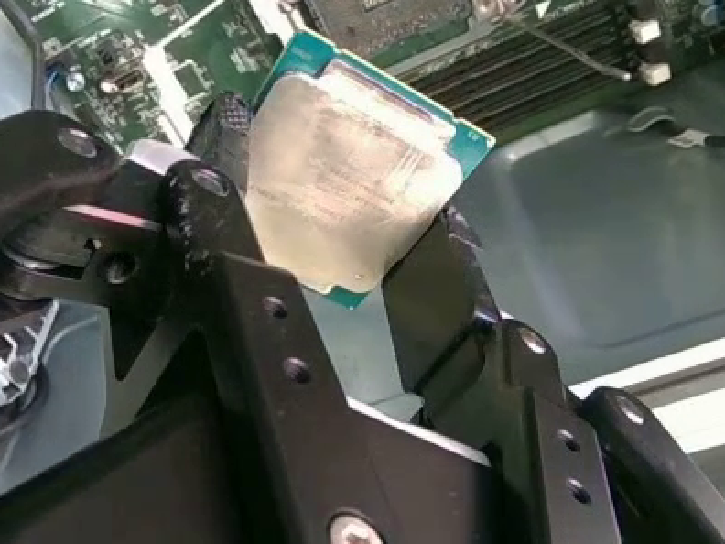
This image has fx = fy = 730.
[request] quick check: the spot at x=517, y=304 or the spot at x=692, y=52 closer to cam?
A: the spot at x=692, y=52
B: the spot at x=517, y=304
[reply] B
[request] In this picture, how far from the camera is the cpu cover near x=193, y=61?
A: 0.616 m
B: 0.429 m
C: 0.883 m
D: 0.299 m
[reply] D
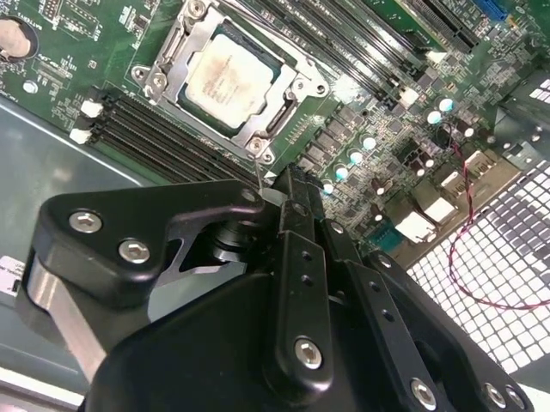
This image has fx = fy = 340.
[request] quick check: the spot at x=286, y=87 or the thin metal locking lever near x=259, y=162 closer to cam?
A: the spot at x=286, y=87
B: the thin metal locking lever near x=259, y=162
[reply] A
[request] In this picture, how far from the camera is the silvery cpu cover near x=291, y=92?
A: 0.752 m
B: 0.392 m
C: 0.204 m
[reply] C
